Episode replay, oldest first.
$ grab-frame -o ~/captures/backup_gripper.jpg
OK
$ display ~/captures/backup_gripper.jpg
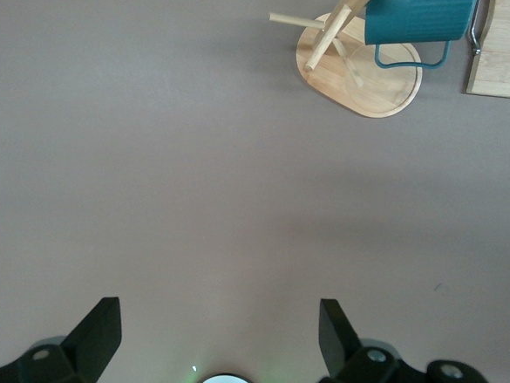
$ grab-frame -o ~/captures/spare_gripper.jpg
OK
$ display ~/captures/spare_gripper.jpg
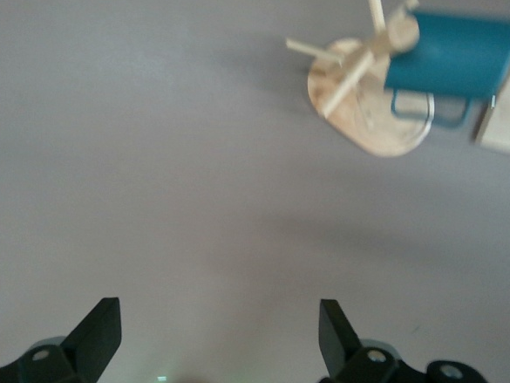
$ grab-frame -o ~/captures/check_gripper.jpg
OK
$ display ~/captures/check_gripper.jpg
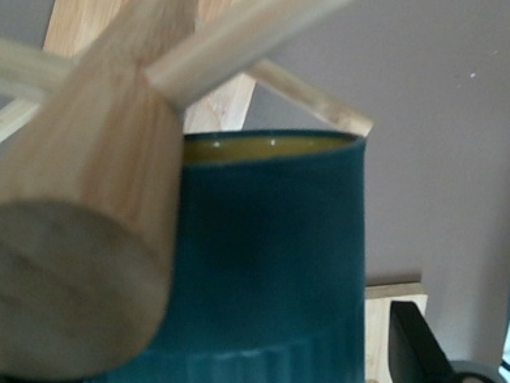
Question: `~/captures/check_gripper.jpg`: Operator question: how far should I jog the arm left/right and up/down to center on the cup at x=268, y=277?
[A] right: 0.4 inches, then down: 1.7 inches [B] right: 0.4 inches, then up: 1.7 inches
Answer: [B]

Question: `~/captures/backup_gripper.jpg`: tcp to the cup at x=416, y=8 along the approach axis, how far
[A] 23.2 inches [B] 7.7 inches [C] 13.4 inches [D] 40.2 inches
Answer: [B]

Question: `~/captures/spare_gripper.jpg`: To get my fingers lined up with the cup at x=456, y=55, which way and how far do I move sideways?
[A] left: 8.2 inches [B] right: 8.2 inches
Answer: [B]

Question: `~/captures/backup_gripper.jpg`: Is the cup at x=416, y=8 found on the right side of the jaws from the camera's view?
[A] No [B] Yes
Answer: [B]

